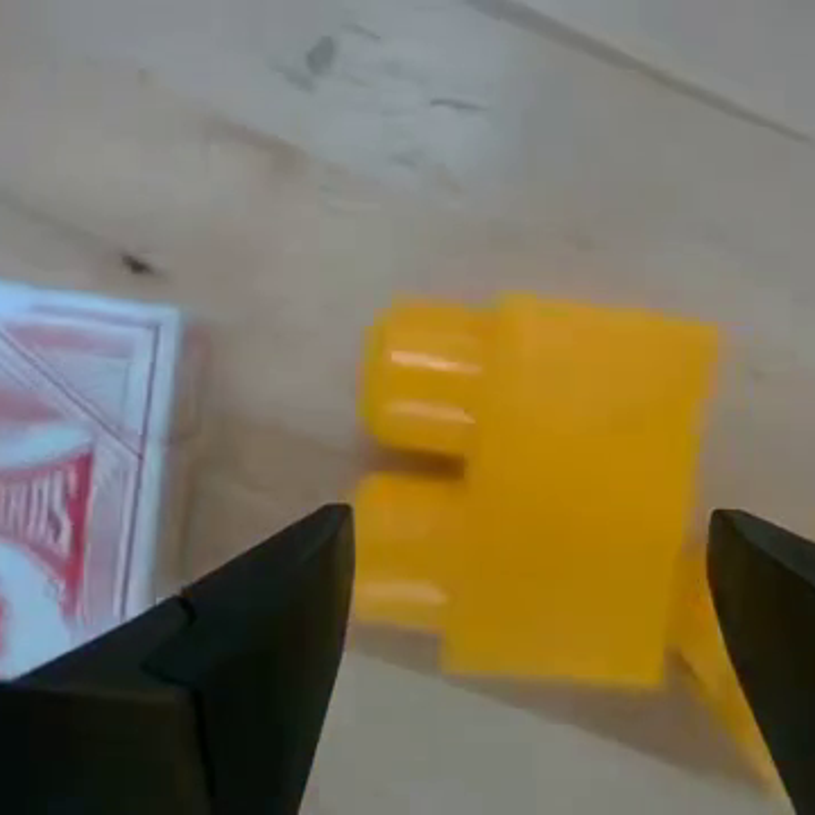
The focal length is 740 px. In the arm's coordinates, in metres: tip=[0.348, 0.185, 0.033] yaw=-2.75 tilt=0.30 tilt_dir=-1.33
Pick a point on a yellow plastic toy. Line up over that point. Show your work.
Yellow plastic toy: pixel (542, 388)
Where the gripper would land: (521, 516)
Gap right in the image ≈ 0.003 m
Gap up in the image ≈ 0.021 m
Image right, in the arm's axes = (cos(yaw), sin(yaw)) = (cos(-2.75), sin(-2.75)) = (-0.924, -0.382)
Image up, in the arm's axes = (-sin(yaw), cos(yaw)) = (0.382, -0.924)
Move = gap right × image right + gap up × image up = 0.003 × (-0.924, -0.382) + 0.021 × (0.382, -0.924) = (0.005, -0.021) m
Target = tip + move = (0.348, 0.185) + (0.005, -0.021) = (0.353, 0.164) m
Distance to move = √(0.005² + (-0.021)²) = 0.022 m
Lined up before moving (within 0.02 m)? 0.022 ≥ 0.02, so no
